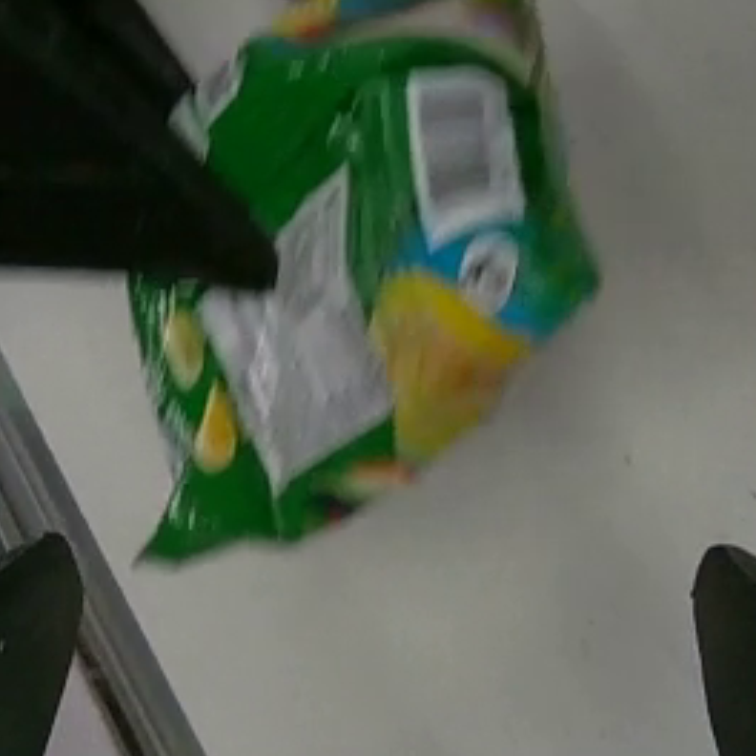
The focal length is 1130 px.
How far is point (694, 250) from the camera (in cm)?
30.5
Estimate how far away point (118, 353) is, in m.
0.439
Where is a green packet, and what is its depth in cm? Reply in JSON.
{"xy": [385, 133], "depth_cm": 20.2}
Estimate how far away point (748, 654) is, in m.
0.127
